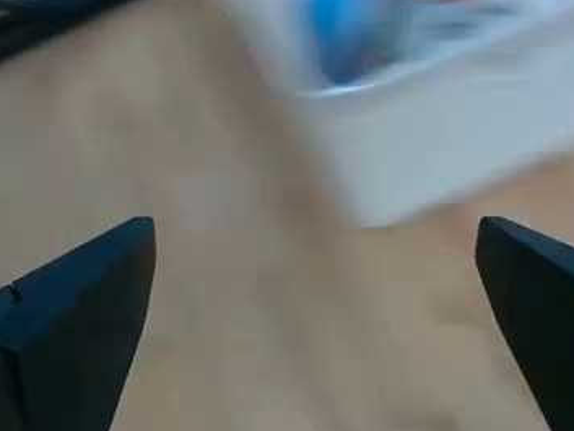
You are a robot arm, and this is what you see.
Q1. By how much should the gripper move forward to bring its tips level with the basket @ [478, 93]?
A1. Approx. 206mm.

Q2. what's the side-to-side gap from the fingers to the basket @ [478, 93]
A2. Just about 104mm right.

